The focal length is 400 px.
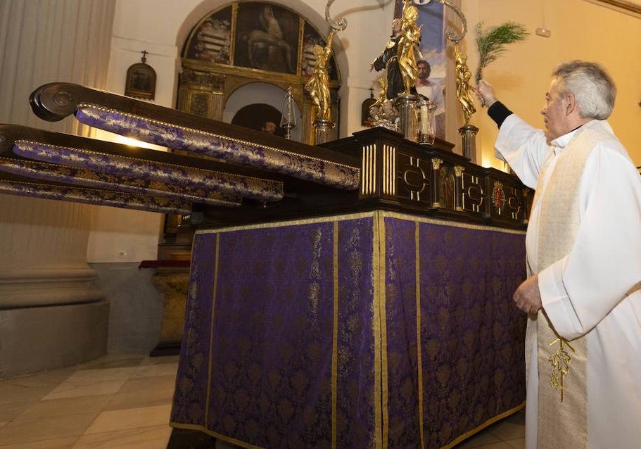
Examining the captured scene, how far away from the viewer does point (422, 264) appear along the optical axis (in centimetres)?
182

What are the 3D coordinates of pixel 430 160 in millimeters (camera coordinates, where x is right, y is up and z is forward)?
(558, 318, 1988)

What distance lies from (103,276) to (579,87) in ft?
17.3

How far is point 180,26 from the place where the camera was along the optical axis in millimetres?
5943

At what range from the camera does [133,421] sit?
8.60 feet

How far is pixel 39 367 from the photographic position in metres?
3.77

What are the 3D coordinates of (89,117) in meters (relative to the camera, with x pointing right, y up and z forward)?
(-0.64, 0.30, 1.13)

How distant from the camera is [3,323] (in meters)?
3.63

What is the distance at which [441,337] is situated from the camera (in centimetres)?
189

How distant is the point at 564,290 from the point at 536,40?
8885mm

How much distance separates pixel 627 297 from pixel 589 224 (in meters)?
0.31

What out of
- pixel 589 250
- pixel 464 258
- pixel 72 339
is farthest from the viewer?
pixel 72 339

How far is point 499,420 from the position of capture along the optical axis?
8.10 ft

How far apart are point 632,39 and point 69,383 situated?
487 inches

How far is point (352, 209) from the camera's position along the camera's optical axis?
174cm

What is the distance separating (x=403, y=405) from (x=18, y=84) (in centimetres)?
474

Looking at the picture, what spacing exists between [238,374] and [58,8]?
179 inches

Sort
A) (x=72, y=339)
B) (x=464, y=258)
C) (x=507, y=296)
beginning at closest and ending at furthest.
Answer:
(x=464, y=258), (x=507, y=296), (x=72, y=339)

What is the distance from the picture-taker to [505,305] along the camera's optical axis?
258 cm

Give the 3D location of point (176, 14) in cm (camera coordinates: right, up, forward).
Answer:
(-208, 306, 595)

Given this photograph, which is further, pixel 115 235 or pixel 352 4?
pixel 352 4

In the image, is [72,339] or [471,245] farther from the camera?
[72,339]

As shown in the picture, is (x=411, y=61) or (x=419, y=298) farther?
(x=411, y=61)
